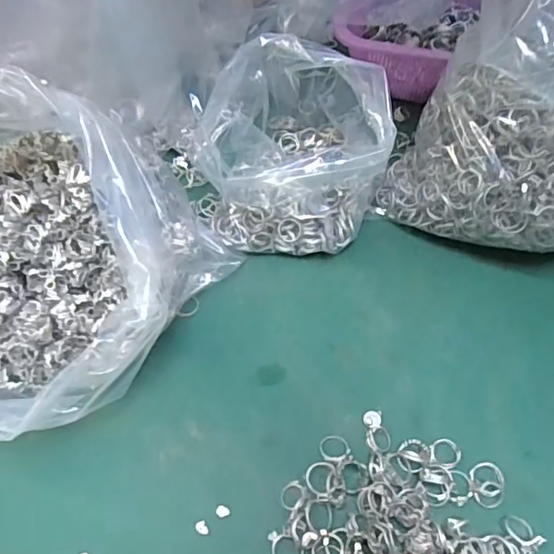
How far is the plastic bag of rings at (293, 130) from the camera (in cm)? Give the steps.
Opposite edges: (293, 37), (295, 256)
Real size ≈ 18.1 cm
Apparent size = √((295 − 293)² + (256 − 37)²) = 219 px
Focal length ≈ 540 px
Distance = focal length × real size ÷ apparent size = 540 × 18.1 ÷ 219 = 44.6 cm
